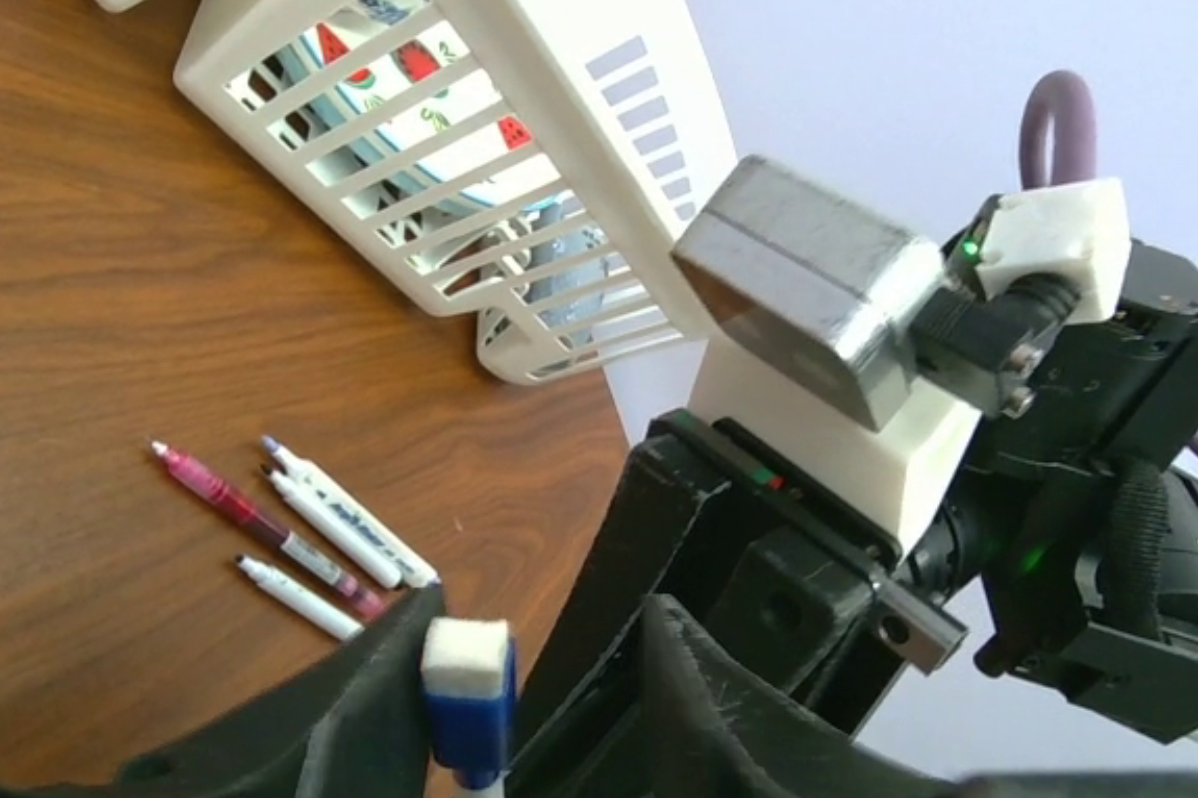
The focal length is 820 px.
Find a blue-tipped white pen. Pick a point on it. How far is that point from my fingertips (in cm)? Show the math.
Where the fingertips would meet: at (541, 612), depth ~ 14.8 cm
Blue-tipped white pen: at (469, 663), depth ~ 11.6 cm
Ahead = object depth - fingertip depth = 11.6 - 14.8 = -3.2 cm
Right of the fingertips ~ -0.8 cm
Down from the fingertips ~ 0.2 cm
Distance = sqrt(ahead**2 + right**2 + down**2) = sqrt((-3.2)**2 + (-0.8)**2 + 0.2**2) = 3.3 cm
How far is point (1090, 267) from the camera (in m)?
0.124
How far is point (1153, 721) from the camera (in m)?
0.234
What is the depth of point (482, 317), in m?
0.497
